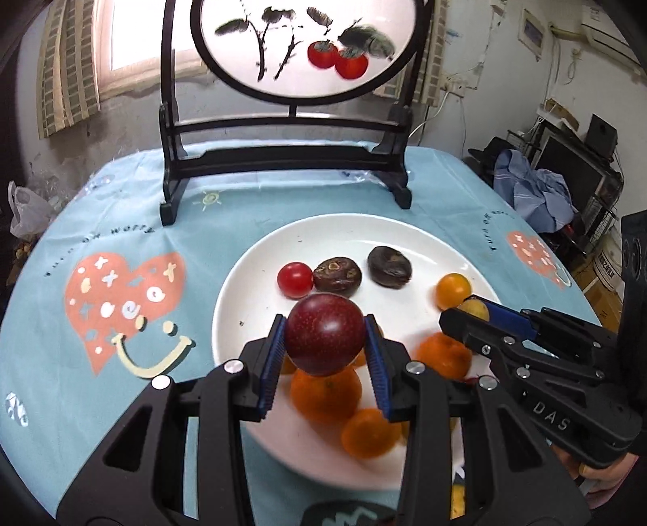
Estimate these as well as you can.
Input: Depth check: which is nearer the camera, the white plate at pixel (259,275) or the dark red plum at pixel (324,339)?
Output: Looks like the dark red plum.
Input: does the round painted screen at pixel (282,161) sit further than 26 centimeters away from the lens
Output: Yes.
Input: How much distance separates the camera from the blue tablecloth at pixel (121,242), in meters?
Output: It's about 0.225 meters away.
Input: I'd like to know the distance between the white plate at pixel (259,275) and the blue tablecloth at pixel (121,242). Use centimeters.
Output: Close to 19.0 centimeters.
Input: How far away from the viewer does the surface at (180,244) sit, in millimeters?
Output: It's about 239 millimeters away.
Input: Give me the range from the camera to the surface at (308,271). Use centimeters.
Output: Approximately 20.8 centimeters.
